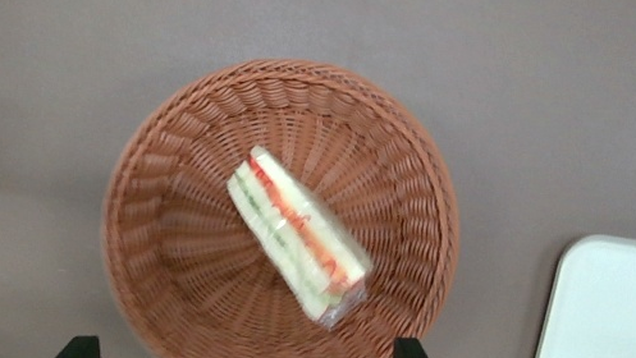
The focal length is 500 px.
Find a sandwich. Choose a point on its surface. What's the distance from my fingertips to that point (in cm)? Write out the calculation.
Where the fingertips would meet: pixel (250, 344), depth ≈ 16.3 cm
Sandwich: pixel (296, 234), depth ≈ 36.3 cm
Forward = object depth − fingertip depth = 36.3 − 16.3 = 20.0 cm
Right of the fingertips ≈ 1.8 cm
Down from the fingertips ≈ -1.7 cm
Total distance = √(forward² + right² + down²) = √(20.0² + 1.8² + (-1.7)²) = 20.2 cm
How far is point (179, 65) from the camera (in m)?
0.444
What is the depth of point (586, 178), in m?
0.465
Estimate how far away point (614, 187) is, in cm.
46.6
